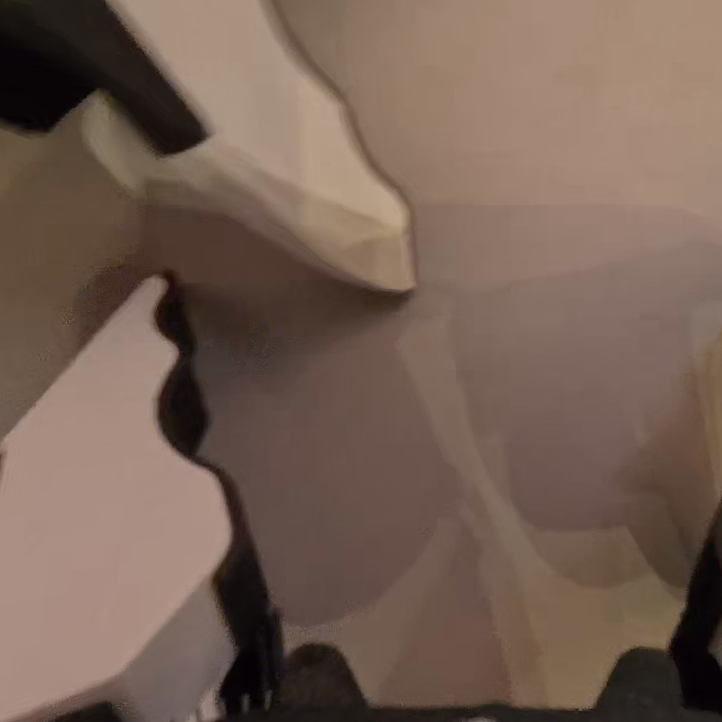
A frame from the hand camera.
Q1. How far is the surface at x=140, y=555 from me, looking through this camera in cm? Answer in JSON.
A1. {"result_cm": 7.6}

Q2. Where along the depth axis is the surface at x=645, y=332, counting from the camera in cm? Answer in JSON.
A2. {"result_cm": 13.2}

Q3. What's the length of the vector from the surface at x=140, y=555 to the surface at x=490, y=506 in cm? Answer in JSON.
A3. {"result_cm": 7.7}

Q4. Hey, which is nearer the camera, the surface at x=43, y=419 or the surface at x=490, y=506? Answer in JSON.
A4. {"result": "surface at x=43, y=419"}

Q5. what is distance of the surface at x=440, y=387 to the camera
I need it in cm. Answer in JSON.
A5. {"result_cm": 13.9}

